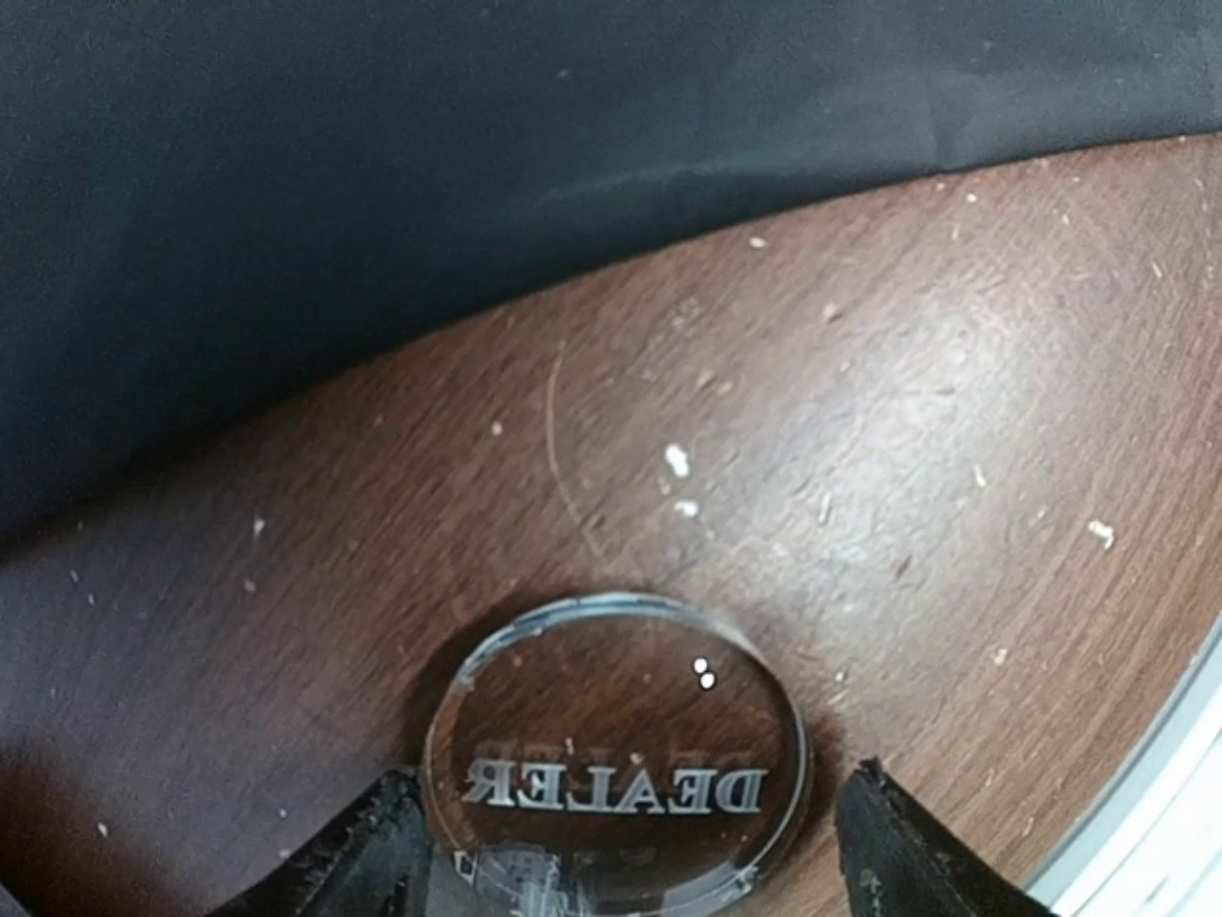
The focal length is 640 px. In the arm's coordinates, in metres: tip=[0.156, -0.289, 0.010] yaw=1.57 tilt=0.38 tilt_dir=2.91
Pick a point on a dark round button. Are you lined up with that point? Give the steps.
Dark round button: at (617, 753)
Spot straight below the gripper: (635, 804)
Error right in the picture ≈ -0.003 m
Error up in the picture ≈ 0.010 m
Picture right, in the arm's axes = (cos(yaw), sin(yaw)) = (cos(1.57), sin(1.57)) = (0.001, 1.000)
Picture up, in the arm's axes = (-sin(yaw), cos(yaw)) = (-1.000, 0.001)
Move = error right × picture right + error up × picture up = -0.003 × (0.001, 1.000) + 0.010 × (-1.000, 0.001) = (-0.010, -0.003) m
Target = tip + move = (0.156, -0.289) + (-0.010, -0.003) = (0.146, -0.292) m
Distance to move = √((-0.010)² + (-0.003)²) = 0.010 m
Lined up (within 0.02 m)? 0.010 < 0.02, so yes
